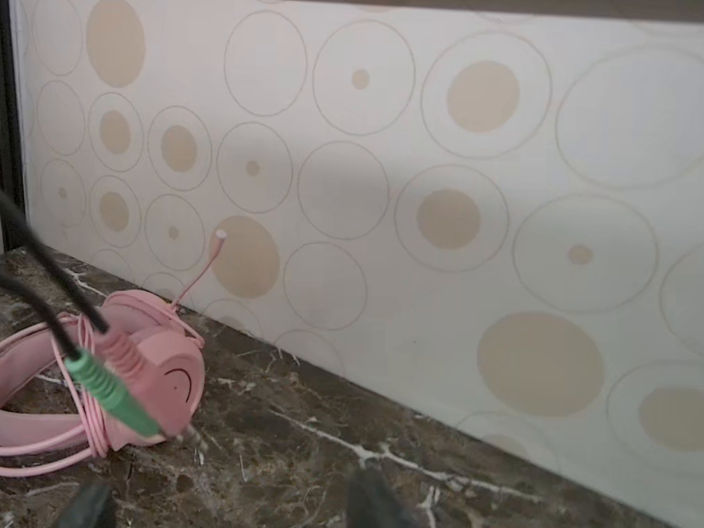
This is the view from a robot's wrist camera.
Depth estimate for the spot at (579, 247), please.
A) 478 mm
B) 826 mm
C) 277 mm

A

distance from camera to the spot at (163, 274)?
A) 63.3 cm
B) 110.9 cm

A

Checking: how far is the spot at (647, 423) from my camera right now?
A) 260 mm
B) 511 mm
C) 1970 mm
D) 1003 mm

B

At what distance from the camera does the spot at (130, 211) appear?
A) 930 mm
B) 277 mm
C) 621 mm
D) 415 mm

C

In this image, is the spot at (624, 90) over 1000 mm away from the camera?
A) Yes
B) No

B

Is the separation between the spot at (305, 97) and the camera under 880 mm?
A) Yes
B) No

A

